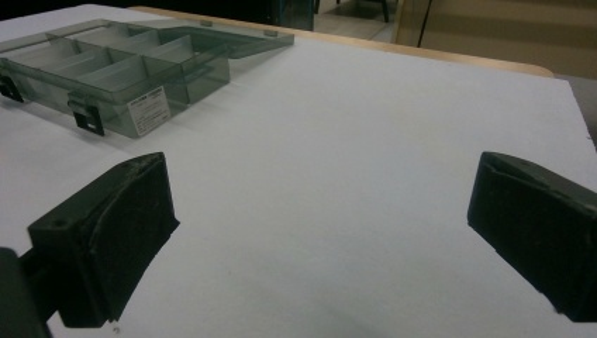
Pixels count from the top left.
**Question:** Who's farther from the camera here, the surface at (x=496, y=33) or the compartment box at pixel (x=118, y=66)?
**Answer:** The surface at (x=496, y=33)

